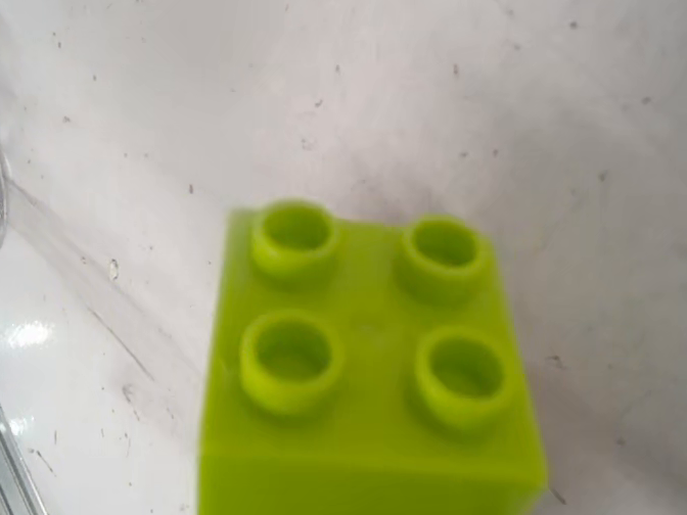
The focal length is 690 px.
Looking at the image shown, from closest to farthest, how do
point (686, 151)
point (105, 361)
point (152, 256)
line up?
point (686, 151)
point (152, 256)
point (105, 361)

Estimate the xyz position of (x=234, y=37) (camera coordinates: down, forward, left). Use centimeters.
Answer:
(-4.7, 16.1, 2.6)

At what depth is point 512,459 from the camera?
0.216ft

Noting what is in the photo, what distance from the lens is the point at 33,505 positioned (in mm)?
297

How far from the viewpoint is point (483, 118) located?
122 millimetres

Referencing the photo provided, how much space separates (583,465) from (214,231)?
10.2 centimetres

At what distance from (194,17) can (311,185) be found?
5.3 centimetres

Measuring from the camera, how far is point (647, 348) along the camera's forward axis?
10.9cm

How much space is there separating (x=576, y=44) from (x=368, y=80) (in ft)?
0.13

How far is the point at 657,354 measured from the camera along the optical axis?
0.353 feet

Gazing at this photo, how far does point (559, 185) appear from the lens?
0.12 metres

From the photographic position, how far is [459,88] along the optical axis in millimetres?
124

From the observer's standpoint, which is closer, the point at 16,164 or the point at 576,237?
the point at 576,237

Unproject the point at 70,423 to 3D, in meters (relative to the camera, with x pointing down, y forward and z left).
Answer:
(0.061, 0.255, 0.107)

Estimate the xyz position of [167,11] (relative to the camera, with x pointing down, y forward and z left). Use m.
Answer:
(-0.058, 0.177, 0.046)

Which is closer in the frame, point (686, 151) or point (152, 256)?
point (686, 151)

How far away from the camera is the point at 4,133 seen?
0.26 m

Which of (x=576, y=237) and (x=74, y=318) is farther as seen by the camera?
(x=74, y=318)

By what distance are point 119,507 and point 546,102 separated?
0.20 m

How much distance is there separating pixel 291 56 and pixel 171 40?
4.5cm

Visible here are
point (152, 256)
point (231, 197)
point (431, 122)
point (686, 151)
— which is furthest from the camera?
point (152, 256)

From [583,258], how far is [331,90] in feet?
0.20

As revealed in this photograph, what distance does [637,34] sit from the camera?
0.342 ft
